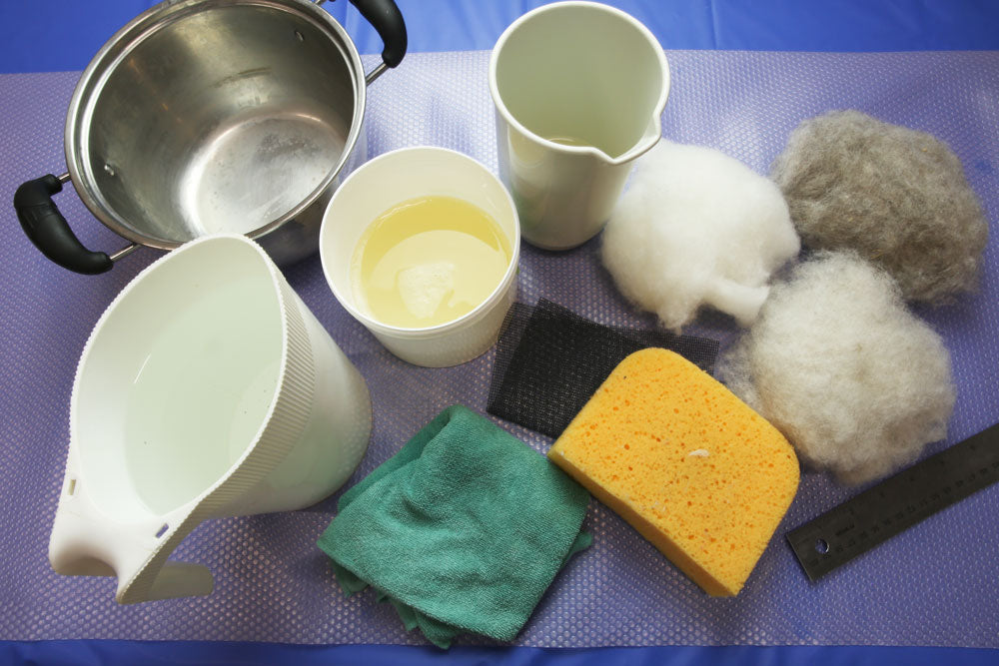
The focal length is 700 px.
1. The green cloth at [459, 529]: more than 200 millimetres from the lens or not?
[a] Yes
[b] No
a
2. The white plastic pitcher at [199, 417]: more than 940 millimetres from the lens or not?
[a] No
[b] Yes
a
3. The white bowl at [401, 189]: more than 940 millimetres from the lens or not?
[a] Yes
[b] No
b
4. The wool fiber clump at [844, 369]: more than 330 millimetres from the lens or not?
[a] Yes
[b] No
a
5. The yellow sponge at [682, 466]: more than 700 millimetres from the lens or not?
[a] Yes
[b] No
b
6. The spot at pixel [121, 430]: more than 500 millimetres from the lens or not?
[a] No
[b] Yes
a
